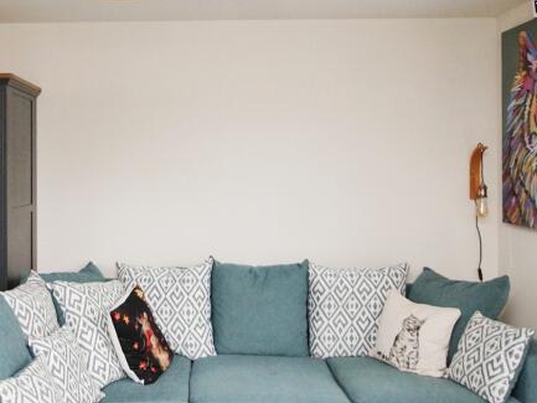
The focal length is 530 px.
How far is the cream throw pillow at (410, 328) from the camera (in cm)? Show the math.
Edges: (377, 324), (449, 346)
Actual size ≈ 41.4 cm
Apparent size = √((449 − 377)² + (346 − 324)²) = 75 px
Depth = focal length × actual size ÷ apparent size = 530 × 41.4 ÷ 75 = 292.6 cm
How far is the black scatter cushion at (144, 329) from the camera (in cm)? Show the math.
Edges: (120, 302), (159, 378)
Actual size ≈ 43.9 cm
Apparent size = √((159 − 120)² + (378 − 302)²) = 85 px
Depth = focal length × actual size ÷ apparent size = 530 × 43.9 ÷ 85 = 273.7 cm
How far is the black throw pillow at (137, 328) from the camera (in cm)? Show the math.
Edges: (120, 301), (159, 378)
Actual size ≈ 44.1 cm
Apparent size = √((159 − 120)² + (378 − 301)²) = 86 px
Depth = focal length × actual size ÷ apparent size = 530 × 44.1 ÷ 86 = 271.8 cm
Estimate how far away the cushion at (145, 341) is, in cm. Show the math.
Edges: (120, 302), (159, 378)
Actual size ≈ 43.9 cm
Apparent size = √((159 − 120)² + (378 − 302)²) = 85 px
Depth = focal length × actual size ÷ apparent size = 530 × 43.9 ÷ 85 = 273.7 cm
